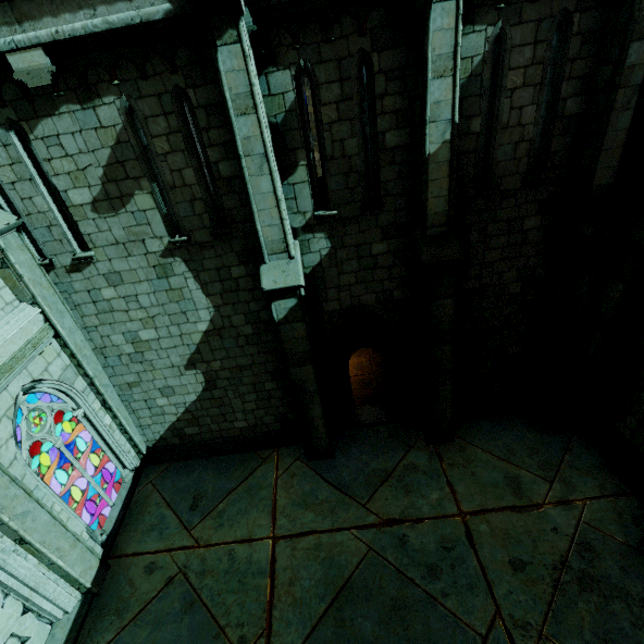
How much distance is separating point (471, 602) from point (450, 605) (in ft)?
1.27

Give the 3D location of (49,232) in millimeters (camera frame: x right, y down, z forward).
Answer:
(-5561, -1840, 6901)

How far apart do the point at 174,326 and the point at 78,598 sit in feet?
19.9

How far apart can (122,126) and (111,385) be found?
6.23 m

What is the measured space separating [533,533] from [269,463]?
626cm

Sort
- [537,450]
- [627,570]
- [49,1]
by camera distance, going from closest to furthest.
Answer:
[49,1]
[627,570]
[537,450]

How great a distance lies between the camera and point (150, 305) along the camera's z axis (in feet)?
25.9

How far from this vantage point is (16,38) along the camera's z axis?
16.5 ft

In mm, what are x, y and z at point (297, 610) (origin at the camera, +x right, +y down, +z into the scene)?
(-491, 5611, 6907)

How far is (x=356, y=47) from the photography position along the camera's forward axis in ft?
18.3

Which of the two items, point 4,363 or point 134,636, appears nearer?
point 4,363

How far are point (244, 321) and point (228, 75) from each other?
4837 millimetres

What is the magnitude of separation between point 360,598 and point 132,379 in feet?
23.5

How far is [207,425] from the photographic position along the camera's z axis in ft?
32.3

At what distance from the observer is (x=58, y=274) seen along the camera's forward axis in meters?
7.41

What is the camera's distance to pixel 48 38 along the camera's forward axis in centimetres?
504

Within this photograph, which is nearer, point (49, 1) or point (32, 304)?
point (49, 1)

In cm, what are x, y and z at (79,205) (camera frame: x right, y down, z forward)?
(-475, -230, 663)

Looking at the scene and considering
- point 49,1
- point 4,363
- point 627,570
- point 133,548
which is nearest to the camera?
point 49,1

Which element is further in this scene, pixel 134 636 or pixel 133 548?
pixel 133 548

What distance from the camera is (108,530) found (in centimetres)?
859

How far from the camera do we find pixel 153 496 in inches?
367

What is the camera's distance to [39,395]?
7667 millimetres
